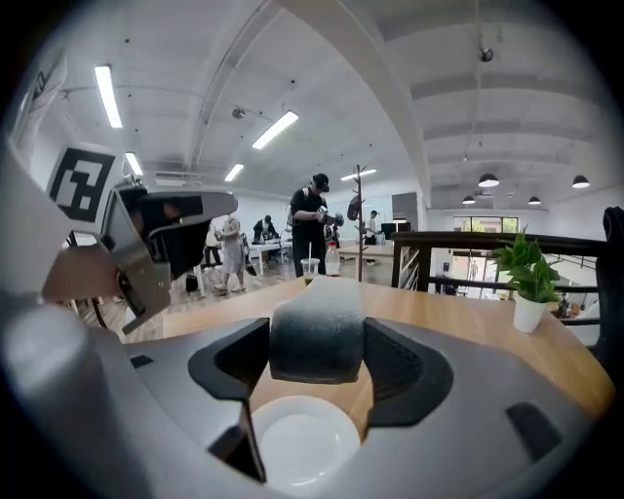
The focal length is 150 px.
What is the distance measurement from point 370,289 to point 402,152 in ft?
18.848

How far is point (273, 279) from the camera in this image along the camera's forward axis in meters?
3.954

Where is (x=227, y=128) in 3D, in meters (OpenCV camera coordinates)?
(-2.152, -2.984, 2.738)

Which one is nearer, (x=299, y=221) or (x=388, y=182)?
(x=299, y=221)

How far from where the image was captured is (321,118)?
2876 millimetres

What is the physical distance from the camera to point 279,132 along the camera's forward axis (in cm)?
220.8

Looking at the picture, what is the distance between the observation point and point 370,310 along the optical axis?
49.6 centimetres

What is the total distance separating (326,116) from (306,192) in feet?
9.082

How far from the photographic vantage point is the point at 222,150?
366.7 cm

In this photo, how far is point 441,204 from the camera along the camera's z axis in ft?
18.091

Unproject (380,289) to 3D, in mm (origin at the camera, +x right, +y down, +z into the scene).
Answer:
(325, 205, 675)

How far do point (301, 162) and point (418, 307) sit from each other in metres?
6.026

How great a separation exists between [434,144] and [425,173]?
2041 millimetres

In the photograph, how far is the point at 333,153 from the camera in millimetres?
4652

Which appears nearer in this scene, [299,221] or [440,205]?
[299,221]

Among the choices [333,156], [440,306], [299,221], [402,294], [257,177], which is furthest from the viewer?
[257,177]

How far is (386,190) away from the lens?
5510 mm
